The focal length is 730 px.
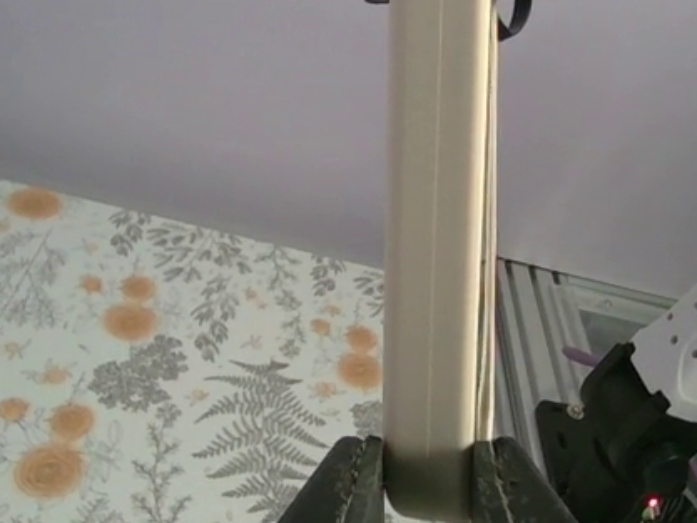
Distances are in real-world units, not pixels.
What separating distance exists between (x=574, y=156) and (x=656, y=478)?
361 millimetres

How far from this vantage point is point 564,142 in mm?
731

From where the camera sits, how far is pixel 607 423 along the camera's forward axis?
51.0 cm

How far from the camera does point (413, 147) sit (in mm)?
85

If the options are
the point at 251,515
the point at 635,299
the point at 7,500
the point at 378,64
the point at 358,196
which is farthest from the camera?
the point at 635,299

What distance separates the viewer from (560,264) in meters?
0.828

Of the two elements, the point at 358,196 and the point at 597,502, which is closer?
the point at 597,502

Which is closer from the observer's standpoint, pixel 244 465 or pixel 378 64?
pixel 244 465

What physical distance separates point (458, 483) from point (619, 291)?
80.6cm

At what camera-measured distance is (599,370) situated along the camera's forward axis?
52.5 centimetres

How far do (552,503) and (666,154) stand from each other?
74.8 centimetres

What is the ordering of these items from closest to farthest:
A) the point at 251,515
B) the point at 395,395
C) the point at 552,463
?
the point at 395,395, the point at 251,515, the point at 552,463

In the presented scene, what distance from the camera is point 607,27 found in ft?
2.150

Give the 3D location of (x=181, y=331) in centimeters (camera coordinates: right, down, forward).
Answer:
(-13.7, 5.7, 62.3)

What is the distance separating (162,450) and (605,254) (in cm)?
53.3

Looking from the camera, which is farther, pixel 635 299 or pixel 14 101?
pixel 635 299

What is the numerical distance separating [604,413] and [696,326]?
0.313ft

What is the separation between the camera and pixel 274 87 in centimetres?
70.8

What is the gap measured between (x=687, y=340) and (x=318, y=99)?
1.357 ft

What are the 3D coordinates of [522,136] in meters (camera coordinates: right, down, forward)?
(0.181, -0.130, 0.729)

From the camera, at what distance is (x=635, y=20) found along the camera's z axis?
651 mm

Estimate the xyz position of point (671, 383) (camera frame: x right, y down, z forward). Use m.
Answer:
(0.215, 0.081, 0.468)

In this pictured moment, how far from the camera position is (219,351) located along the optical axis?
2.023ft
